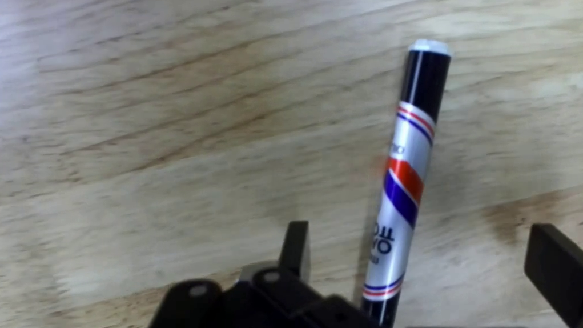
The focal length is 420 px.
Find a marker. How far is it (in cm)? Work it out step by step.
Position in the image: (430, 56)
Endpoints: (384, 179), (422, 186)
Apparent span = √((422 − 384)² + (186 − 179)²) = 39 px
True span ≈ 1.5 cm
Depth = focal length × true span / apparent span = 420 × 1.5 / 39 = 16.2 cm
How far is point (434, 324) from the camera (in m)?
0.185
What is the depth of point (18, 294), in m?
0.183
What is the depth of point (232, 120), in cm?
16.9
